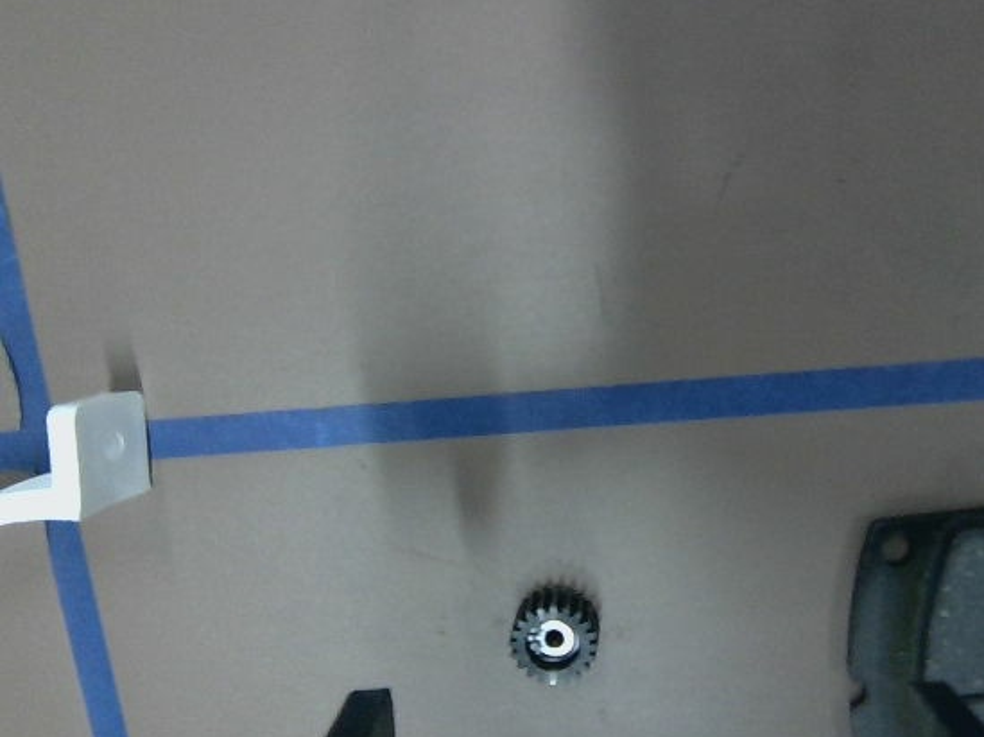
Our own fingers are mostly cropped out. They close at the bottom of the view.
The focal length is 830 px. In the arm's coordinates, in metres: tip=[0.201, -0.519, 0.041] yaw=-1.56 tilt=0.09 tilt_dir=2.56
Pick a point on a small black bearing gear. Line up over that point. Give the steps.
Small black bearing gear: pixel (556, 630)
Going straight down, the gripper lands at: (638, 598)
Gap right in the picture ≈ -0.021 m
Gap up in the picture ≈ -0.006 m
Picture right, in the arm's axes = (cos(yaw), sin(yaw)) = (cos(-1.56), sin(-1.56)) = (0.011, -1.000)
Picture up, in the arm's axes = (-sin(yaw), cos(yaw)) = (1.000, 0.011)
Move = gap right × picture right + gap up × picture up = -0.021 × (0.011, -1.000) + (-0.006) × (1.000, 0.011) = (-0.006, 0.021) m
New position = tip + move = (0.201, -0.519) + (-0.006, 0.021) = (0.195, -0.498) m
Length of the move = √((-0.006)² + 0.021²) = 0.022 m
Lined up before the move (within 0.02 m)? 0.022 ≥ 0.02, so no
